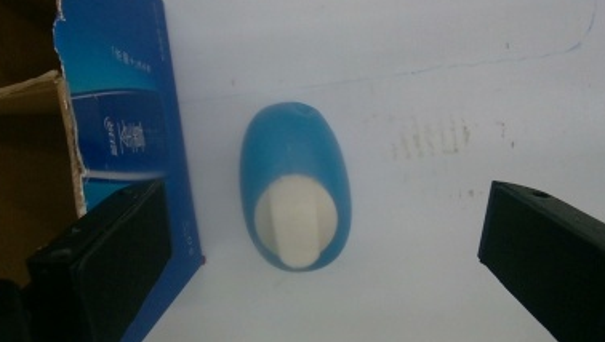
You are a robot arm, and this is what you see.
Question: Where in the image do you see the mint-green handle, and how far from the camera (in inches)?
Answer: This image doesn't seem to have a mint-green handle in it.

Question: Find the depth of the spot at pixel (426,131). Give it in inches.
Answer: 12.5 inches

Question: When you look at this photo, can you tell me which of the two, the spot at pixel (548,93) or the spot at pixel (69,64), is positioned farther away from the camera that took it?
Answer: the spot at pixel (548,93)

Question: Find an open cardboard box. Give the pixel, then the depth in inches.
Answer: (130,128), 8.2 inches

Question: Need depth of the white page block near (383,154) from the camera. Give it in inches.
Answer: This photo doesn't show any white page block.

